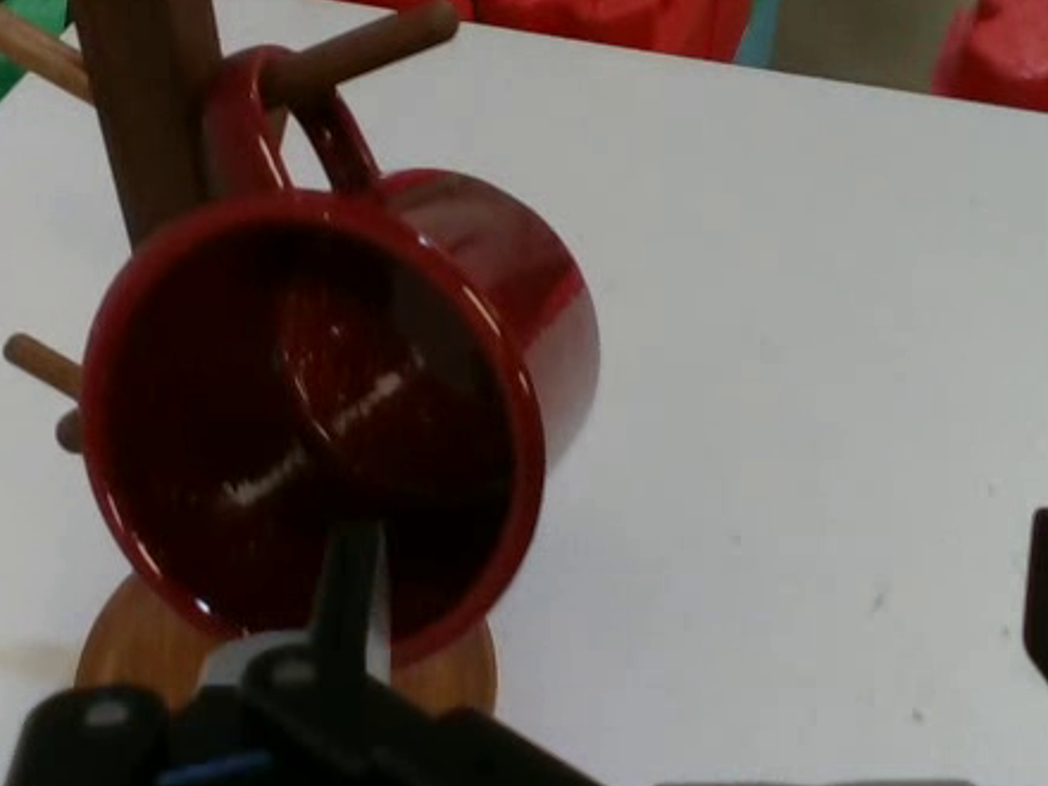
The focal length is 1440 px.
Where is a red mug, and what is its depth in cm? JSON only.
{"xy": [365, 348], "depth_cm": 36.4}
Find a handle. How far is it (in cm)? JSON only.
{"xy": [241, 163], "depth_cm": 29.2}
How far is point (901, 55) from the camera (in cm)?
168.7
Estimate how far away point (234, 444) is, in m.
0.343
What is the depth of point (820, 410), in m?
0.604
